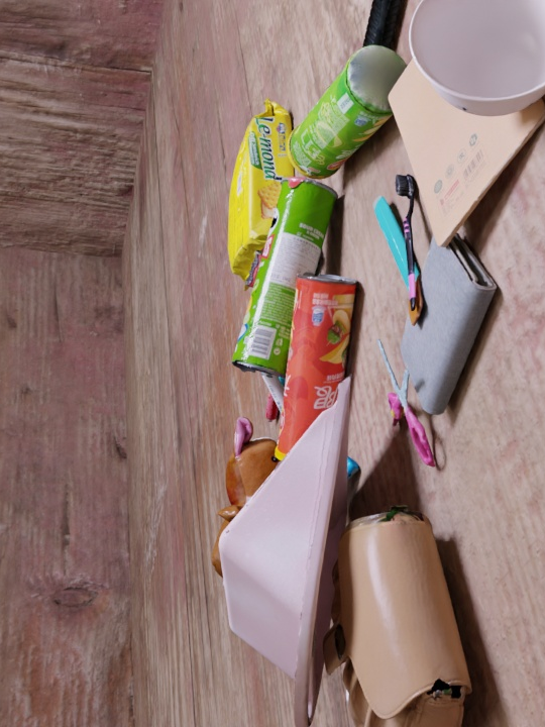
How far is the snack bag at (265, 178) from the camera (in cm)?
137.1
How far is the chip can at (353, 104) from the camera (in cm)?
100.2
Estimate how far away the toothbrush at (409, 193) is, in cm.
85.1
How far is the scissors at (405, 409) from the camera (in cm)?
84.7
